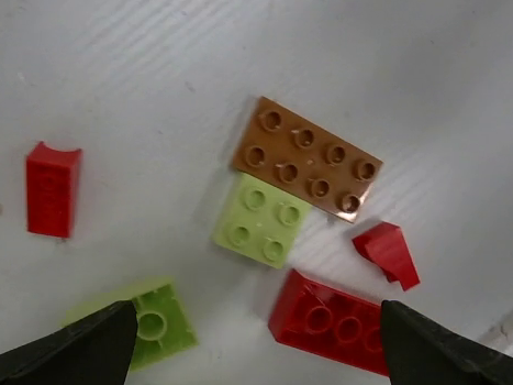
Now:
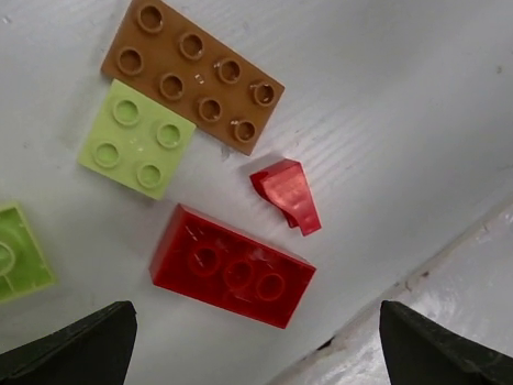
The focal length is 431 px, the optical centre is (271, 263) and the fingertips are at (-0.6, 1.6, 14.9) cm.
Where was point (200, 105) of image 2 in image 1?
[312, 185]
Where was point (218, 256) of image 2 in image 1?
[331, 314]
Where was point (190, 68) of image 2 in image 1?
[303, 156]
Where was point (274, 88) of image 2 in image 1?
[374, 165]
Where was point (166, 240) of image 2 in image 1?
[285, 303]
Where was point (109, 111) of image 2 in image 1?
[241, 200]
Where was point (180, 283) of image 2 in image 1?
[298, 339]
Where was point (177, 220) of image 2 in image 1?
[294, 285]
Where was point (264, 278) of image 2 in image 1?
[370, 332]
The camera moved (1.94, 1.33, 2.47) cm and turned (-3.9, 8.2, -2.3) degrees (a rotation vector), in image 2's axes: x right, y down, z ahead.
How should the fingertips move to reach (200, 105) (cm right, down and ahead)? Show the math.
Match in image 1: (312, 185)
Lens distortion: small
Without the rotation = (312, 185) rotated by (3.9, -8.2, 2.3) degrees = (254, 155)
Parallax in x = 254 - 200 = 54 px
Pixels from centre = 254 - 271 = -17 px
Depth = (focal length · move right - pixels from centre · move ahead) / parallax = (431 · 1.94 - (-17) · 2.47) / 54 = (836.14 - (-41.99)) / 54 = 878.13 / 54 = 16.3 cm
Right of the camera = (x - centre x) · depth / focal length = (200 - 271) · 16.3 / 431 = -2.7 cm
Down from the camera = (y - centre y) · depth / focal length = (105 - 263) · 16.3 / 431 = -6.0 cm
From the fingertips = (right, down, depth) - fingertips = (-2.7, -6.0, 16.3) - (-0.6, 1.6, 14.9) = (-2.1, -7.6, 1.4) cm
Between the fingers? no
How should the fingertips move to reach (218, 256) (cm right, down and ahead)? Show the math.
Match in image 1: (331, 314)
Lens distortion: small
Without the rotation = (331, 314) rotated by (3.9, -8.2, 2.3) degrees = (267, 285)
Parallax in x = 267 - 218 = 49 px
Pixels from centre = 267 - 271 = -4 px
Depth = (focal length · move right - pixels from centre · move ahead) / parallax = (431 · 1.94 - (-4) · 2.47) / 49 = (836.14 - (-9.88)) / 49 = 846.02 / 49 = 17.3 cm
Right of the camera = (x - centre x) · depth / focal length = (218 - 271) · 17.3 / 431 = -2.1 cm
Down from the camera = (y - centre y) · depth / focal length = (256 - 263) · 17.3 / 431 = -0.3 cm
From the fingertips = (right, down, depth) - fingertips = (-2.1, -0.3, 17.3) - (-0.6, 1.6, 14.9) = (-1.5, -1.9, 2.4) cm
Between the fingers? no
